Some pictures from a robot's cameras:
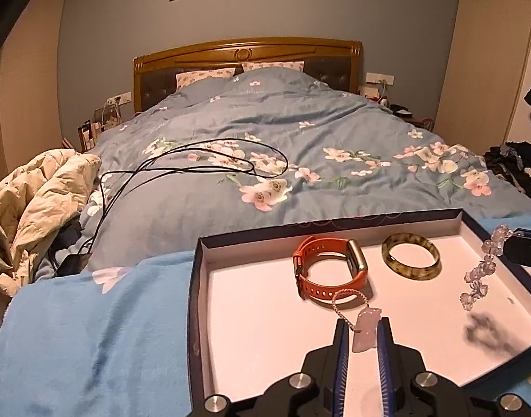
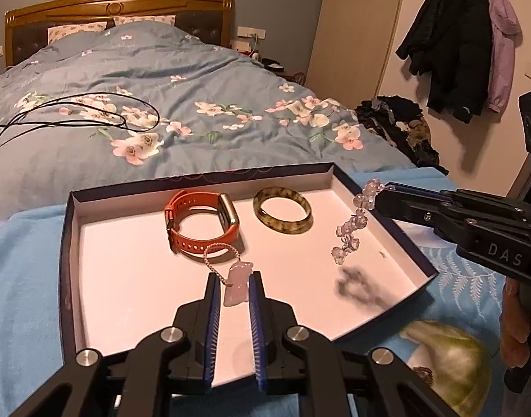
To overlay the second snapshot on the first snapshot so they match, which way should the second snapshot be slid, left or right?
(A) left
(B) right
B
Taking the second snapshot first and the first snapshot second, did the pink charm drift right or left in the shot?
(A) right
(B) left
A
